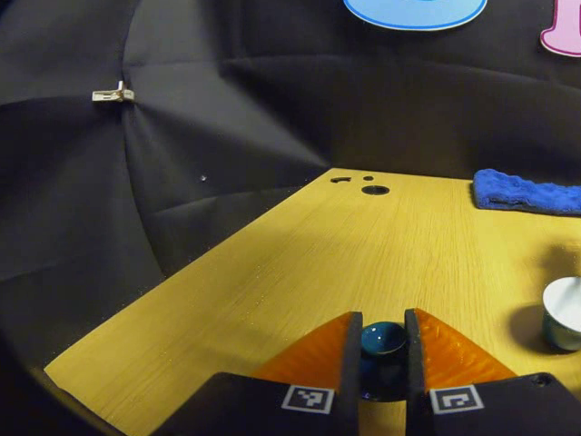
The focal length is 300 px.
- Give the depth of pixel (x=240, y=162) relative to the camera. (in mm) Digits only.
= 702
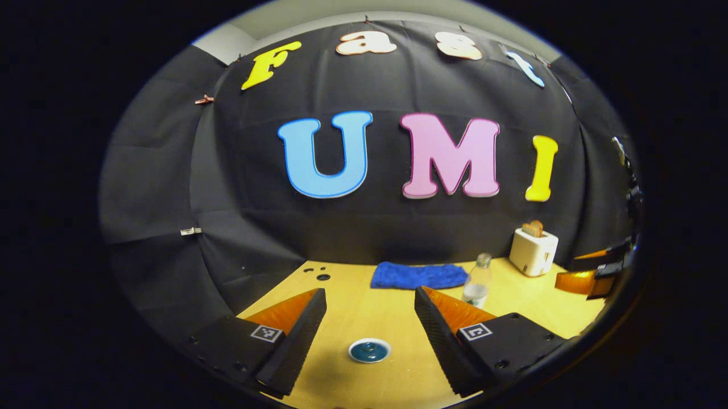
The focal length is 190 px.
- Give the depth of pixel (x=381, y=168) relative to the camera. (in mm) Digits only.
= 561
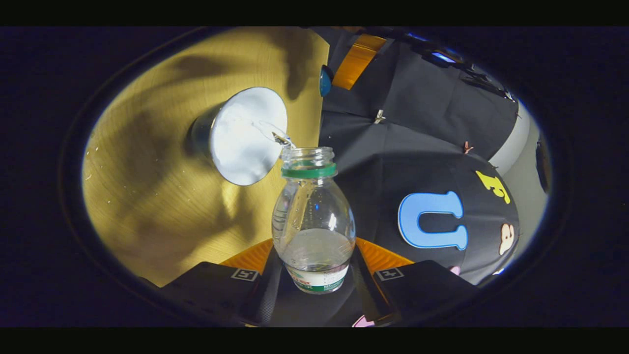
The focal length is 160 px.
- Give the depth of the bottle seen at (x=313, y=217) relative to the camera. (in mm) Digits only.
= 88
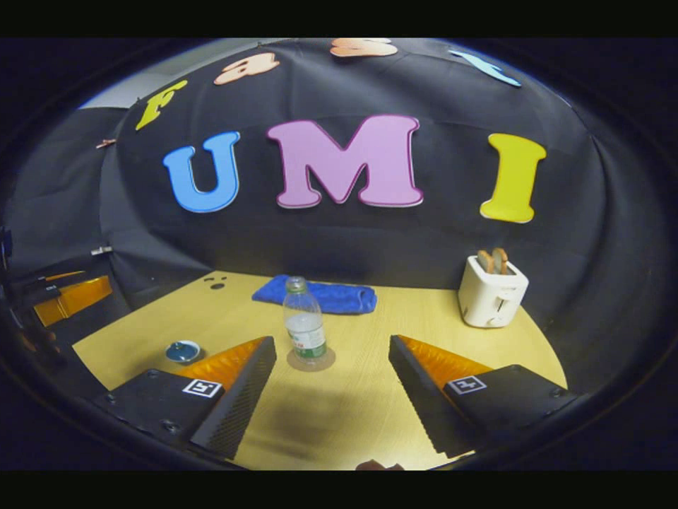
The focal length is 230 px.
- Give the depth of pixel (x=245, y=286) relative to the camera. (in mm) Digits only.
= 705
